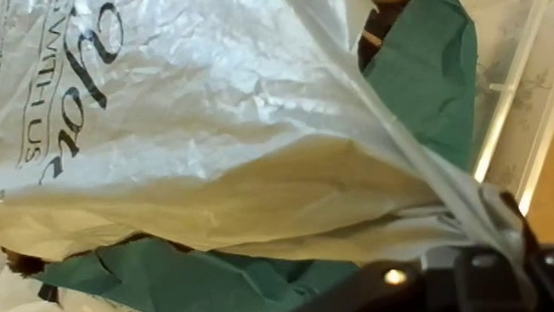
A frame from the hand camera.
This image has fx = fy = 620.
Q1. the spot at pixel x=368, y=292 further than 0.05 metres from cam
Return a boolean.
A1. true

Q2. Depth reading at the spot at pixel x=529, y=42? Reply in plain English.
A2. I'd say 0.481 metres.

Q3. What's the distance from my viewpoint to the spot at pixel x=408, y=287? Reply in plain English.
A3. About 0.115 metres.

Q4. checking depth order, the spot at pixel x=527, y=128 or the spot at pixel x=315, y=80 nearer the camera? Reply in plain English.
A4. It's the spot at pixel x=315, y=80.

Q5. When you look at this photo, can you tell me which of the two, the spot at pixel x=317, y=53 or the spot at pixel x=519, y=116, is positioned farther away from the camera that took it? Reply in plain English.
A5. It would be the spot at pixel x=519, y=116.

